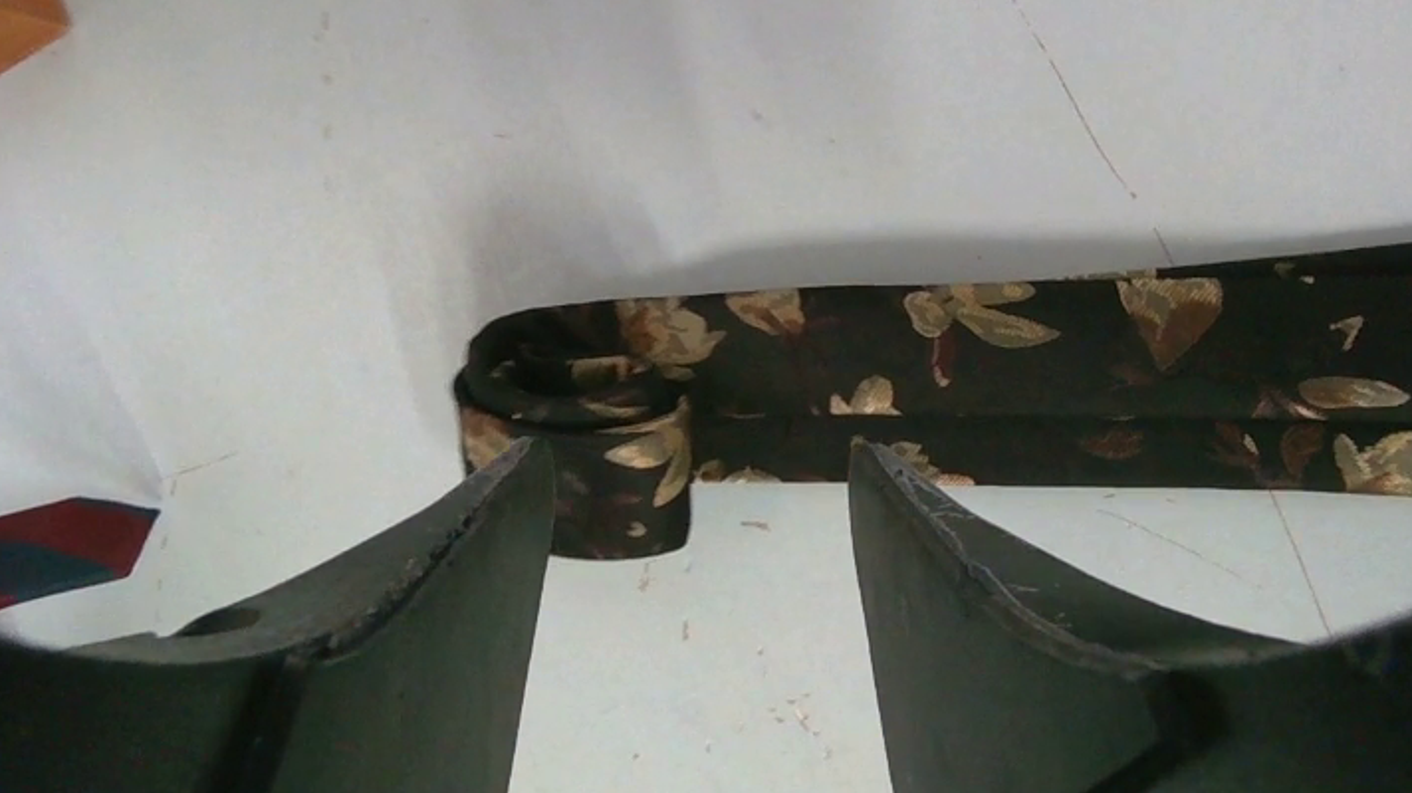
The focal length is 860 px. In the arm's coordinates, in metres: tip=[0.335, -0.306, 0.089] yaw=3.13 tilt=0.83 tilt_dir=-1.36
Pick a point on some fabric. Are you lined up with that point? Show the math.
Fabric: pixel (60, 546)
Where the gripper would land if lowered vertically: (756, 411)
Gap right in the picture ≈ -0.204 m
Gap up in the picture ≈ -0.043 m
Picture right, in the arm's axes = (cos(yaw), sin(yaw)) = (cos(3.13), sin(3.13)) = (-1.000, 0.012)
Picture up, in the arm's axes = (-sin(yaw), cos(yaw)) = (-0.012, -1.000)
Move = gap right * picture right + gap up * picture up = -0.204 * (-1.000, 0.012) + (-0.043) * (-0.012, -1.000) = (0.205, 0.041) m
Target = tip + move = (0.335, -0.306) + (0.205, 0.041) = (0.540, -0.265) m
Distance to move = sqrt(0.205^2 + 0.041^2) = 0.209 m
Lined up (within 0.02 m)? 0.209 >= 0.02, so no
